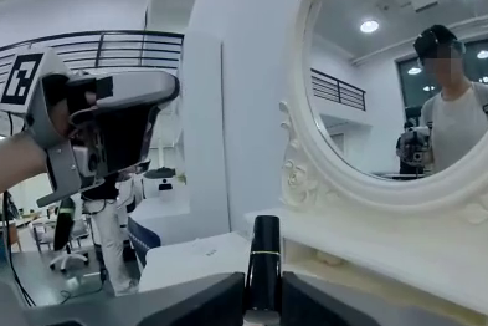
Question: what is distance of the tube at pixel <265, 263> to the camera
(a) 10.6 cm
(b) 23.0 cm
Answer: a

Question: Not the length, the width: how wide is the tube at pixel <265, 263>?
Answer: 2.0 cm

